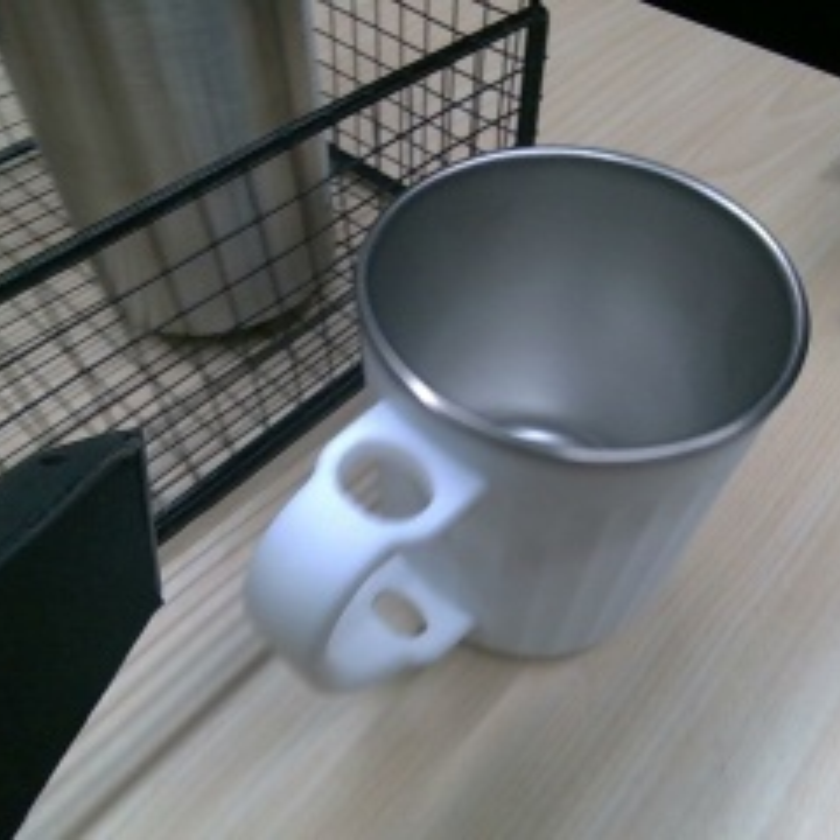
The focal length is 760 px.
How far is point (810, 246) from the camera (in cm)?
31.3
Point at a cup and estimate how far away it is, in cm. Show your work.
Position in the image: (579, 292)
Opposite edges: (464, 637), (635, 159)
Size in the image = √((635 - 464)² + (637 - 159)²) = 508 px
Physical size ≈ 11.9 cm
Distance = focal length · physical size / size in the image = 760 · 11.9 / 508 = 17.8 cm
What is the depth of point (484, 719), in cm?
19.5
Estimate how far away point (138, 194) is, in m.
0.218
